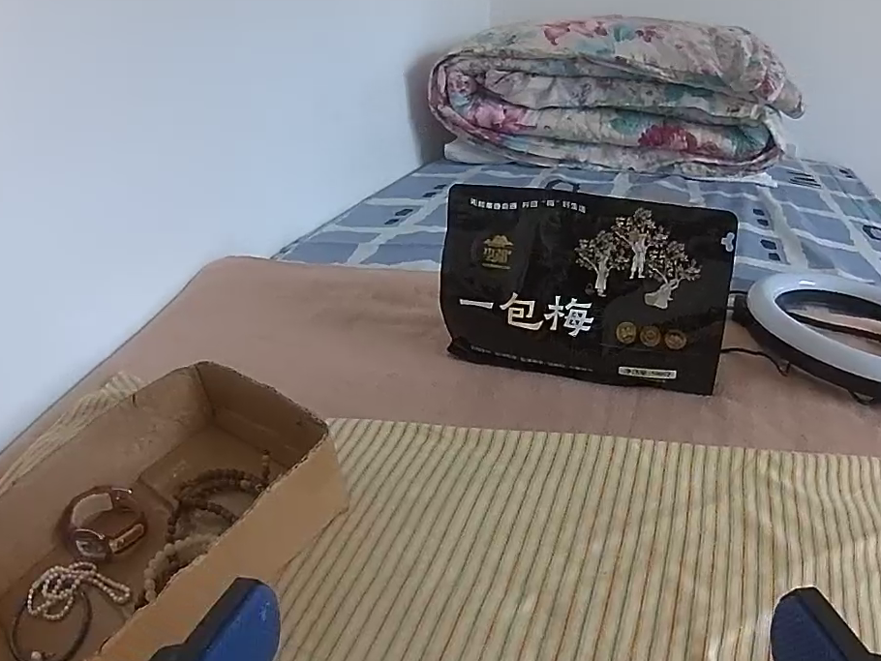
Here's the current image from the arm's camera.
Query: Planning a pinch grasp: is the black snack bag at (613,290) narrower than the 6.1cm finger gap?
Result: no
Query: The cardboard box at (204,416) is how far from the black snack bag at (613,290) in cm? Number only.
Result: 34
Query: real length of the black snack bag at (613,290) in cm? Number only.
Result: 23
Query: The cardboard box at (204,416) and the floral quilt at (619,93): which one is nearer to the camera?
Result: cardboard box
